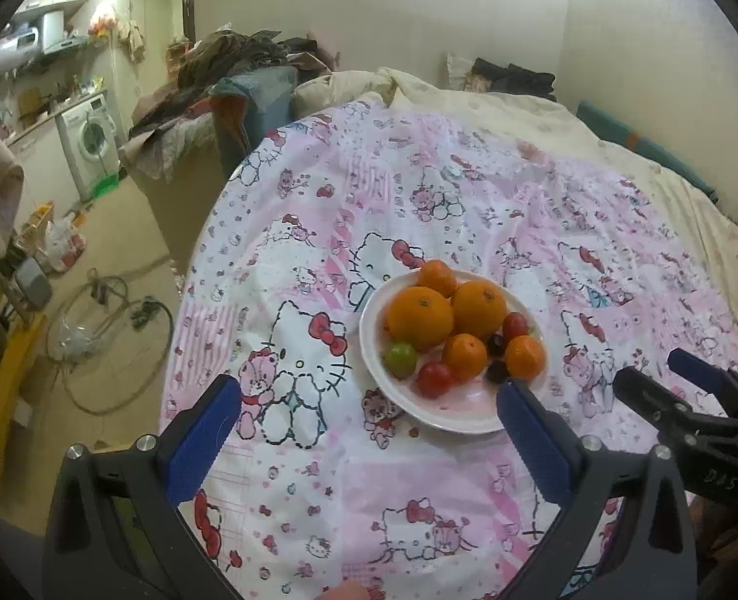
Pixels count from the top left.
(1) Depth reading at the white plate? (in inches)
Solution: Around 9.6 in.
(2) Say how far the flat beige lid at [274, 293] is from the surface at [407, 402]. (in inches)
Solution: No flat beige lid in view, so I can't say.
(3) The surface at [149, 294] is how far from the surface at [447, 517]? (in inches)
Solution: Best guess: 46.5 in.
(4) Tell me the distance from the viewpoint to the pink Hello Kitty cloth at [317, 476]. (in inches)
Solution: It's 7.7 in away.
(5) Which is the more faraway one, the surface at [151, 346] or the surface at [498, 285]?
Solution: The surface at [151, 346] is farther.
